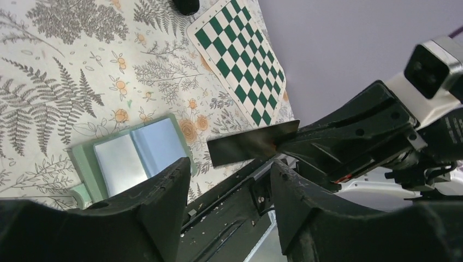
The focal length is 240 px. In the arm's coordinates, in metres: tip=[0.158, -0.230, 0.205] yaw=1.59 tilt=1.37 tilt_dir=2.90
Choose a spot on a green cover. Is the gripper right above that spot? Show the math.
Green cover: pixel (82, 155)
Going straight down, the gripper lands at: (95, 189)
Gap right in the image ≈ -0.021 m
Gap up in the image ≈ 0.034 m
Image right, in the arm's axes = (cos(yaw), sin(yaw)) = (cos(1.59), sin(1.59)) = (-0.019, 1.000)
Image up, in the arm's axes = (-sin(yaw), cos(yaw)) = (-1.000, -0.019)
Move = gap right × image right + gap up × image up = -0.021 × (-0.019, 1.000) + 0.034 × (-1.000, -0.019) = (-0.034, -0.022) m
Target = tip + move = (0.158, -0.230) + (-0.034, -0.022) = (0.124, -0.252) m
Length of the move = √((-0.034)² + (-0.022)²) = 0.040 m
Lined up (within 0.02 m)? 0.040 ≥ 0.02, so no
